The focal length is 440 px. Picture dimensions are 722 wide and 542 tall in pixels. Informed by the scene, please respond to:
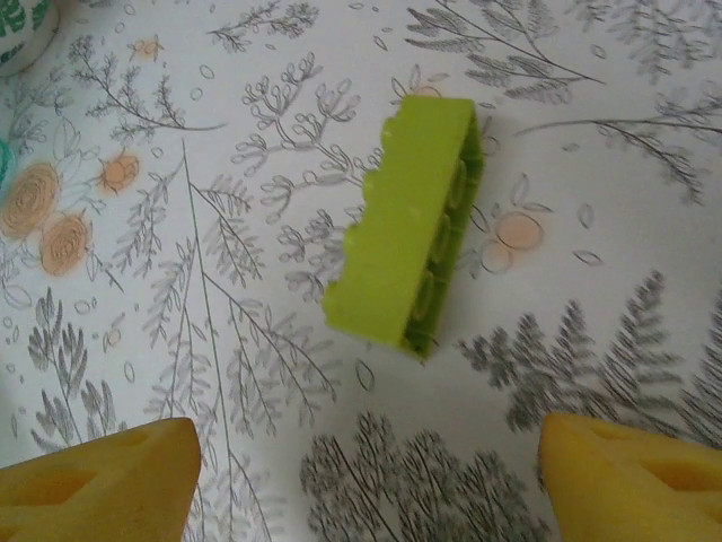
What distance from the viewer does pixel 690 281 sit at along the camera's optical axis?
0.357 feet

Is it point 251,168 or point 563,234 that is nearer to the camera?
point 563,234

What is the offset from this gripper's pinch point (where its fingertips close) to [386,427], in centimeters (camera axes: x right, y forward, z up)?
(0.5, 3.0, -0.8)

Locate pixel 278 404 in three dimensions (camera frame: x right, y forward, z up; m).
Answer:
(-0.027, 0.136, -0.041)

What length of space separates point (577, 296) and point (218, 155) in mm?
139

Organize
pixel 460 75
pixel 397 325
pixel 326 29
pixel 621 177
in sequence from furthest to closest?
1. pixel 326 29
2. pixel 460 75
3. pixel 621 177
4. pixel 397 325

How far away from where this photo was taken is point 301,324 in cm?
14.1

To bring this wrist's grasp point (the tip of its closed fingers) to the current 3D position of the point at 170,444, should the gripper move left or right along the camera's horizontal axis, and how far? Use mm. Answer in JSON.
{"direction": "left", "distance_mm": 37}

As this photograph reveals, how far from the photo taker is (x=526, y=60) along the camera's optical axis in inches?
5.59

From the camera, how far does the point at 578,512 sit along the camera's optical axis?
0.262 feet

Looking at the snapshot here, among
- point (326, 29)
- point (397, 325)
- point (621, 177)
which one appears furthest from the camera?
point (326, 29)

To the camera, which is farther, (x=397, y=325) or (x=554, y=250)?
(x=554, y=250)

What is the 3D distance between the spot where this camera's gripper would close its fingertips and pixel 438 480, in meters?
0.03

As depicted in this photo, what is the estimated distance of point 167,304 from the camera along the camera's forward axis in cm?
16.1

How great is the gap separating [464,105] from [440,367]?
7.0 centimetres

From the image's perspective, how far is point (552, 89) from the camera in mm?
136

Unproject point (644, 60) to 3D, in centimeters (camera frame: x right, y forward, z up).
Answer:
(8.3, 12.9, 6.2)

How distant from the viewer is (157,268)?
16.8 cm

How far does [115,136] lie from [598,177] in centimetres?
19.9

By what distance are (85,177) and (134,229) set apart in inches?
1.84

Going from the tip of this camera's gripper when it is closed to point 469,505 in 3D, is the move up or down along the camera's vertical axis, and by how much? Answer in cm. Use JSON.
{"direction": "down", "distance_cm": 2.4}

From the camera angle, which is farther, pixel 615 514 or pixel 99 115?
pixel 99 115

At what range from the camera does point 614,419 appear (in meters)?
0.11

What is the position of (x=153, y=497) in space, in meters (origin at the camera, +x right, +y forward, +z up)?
(-0.037, 0.076, -0.039)

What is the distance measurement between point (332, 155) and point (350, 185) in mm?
15

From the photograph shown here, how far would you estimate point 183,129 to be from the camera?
0.19 meters

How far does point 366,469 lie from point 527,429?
0.146ft
